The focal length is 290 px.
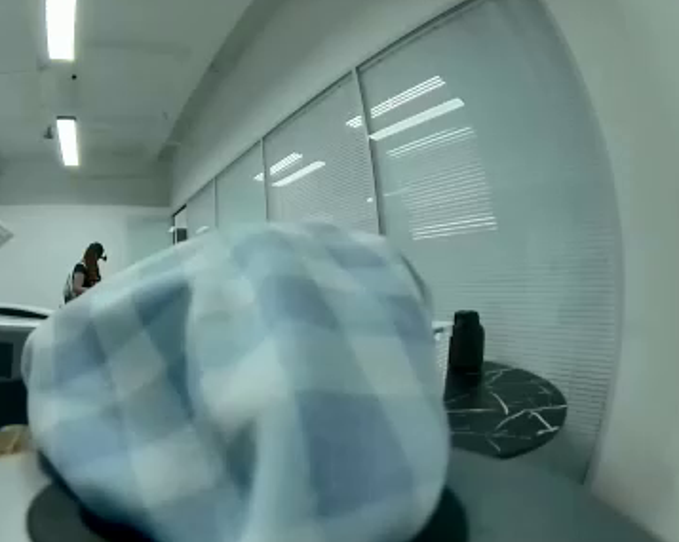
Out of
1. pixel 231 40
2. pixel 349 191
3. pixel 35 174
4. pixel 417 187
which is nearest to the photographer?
pixel 417 187

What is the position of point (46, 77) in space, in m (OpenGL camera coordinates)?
(-2.556, 1.940, -1.450)

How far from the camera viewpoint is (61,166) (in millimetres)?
3006

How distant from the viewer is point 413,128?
1479 millimetres

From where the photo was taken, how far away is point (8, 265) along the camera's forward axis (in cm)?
243.0

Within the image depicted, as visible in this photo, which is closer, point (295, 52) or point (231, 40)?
point (295, 52)

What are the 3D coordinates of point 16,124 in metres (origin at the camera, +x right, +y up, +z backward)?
(-3.805, 1.959, -1.838)

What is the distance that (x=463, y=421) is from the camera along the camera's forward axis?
0.717 metres

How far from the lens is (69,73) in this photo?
1711 millimetres

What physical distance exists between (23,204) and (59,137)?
1988 mm

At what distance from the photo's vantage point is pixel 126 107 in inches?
103.83

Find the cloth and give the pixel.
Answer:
(244,419)

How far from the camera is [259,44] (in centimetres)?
228.9

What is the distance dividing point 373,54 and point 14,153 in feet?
16.339

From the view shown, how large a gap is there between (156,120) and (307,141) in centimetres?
270.4

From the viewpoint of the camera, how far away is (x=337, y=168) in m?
1.843

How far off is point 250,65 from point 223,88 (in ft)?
2.032

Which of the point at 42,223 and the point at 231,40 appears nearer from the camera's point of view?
the point at 231,40
